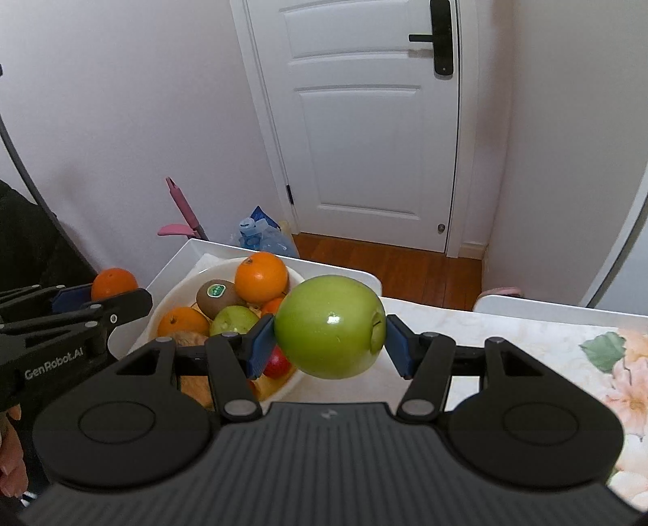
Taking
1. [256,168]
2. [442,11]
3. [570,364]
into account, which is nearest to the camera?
[570,364]

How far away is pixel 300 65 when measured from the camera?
97.5cm

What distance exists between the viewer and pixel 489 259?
1.12 metres

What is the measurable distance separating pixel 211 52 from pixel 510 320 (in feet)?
3.72

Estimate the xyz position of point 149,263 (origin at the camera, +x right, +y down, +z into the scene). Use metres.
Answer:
(-0.542, 0.046, 0.810)

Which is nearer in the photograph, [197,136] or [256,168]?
[197,136]

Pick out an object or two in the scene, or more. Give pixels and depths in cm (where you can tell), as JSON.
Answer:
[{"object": "white door", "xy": [365, 121], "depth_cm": 105.6}, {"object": "green apple", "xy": [330, 325], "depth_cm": 11.1}, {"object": "bowl", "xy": [177, 289], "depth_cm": 33.0}, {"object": "kiwi", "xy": [216, 297], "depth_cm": 30.3}, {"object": "red fruit", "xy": [278, 361]}, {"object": "tablecloth", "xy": [527, 336], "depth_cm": 25.3}]

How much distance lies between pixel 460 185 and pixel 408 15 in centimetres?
66.5

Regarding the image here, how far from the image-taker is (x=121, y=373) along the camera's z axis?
0.211ft

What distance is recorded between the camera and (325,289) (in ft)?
0.40

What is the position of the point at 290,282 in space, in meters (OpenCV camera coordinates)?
(-0.040, 0.036, 0.326)

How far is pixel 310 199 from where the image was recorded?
56.22 inches

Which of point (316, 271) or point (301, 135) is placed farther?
point (301, 135)

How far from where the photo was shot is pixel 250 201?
126.8 cm

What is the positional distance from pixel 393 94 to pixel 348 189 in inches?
18.89

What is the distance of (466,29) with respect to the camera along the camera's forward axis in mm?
674

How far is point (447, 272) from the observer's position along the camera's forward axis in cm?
127.8

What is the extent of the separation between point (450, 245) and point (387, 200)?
357 mm
